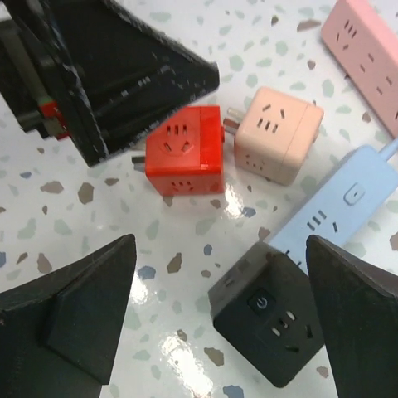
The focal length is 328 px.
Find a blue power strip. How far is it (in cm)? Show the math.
Position in the image: (337, 207)
Opposite edges: (351, 154), (385, 201)
Apparent size = sqrt((385 - 351)**2 + (201 - 154)**2) = 58 px
True size ~ 4.5 cm
Distance = focal length * true size / apparent size = 328 * 4.5 / 58 = 25.4 cm
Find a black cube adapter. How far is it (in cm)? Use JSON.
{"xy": [283, 331], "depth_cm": 17.9}
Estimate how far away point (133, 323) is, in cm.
27.4
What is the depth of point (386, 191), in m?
0.25
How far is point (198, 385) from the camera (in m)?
0.26
